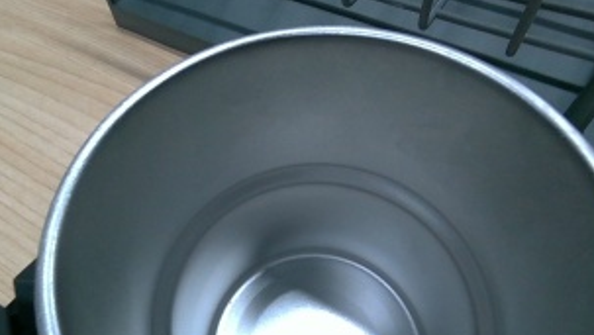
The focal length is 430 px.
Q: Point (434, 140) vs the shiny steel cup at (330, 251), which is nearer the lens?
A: point (434, 140)
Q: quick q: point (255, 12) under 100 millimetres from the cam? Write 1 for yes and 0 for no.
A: 0
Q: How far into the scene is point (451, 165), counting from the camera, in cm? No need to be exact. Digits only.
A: 8
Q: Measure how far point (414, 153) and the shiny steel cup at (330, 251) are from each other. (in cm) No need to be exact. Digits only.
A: 5
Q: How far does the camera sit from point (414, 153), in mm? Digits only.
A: 83
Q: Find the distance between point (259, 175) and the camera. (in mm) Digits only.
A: 94
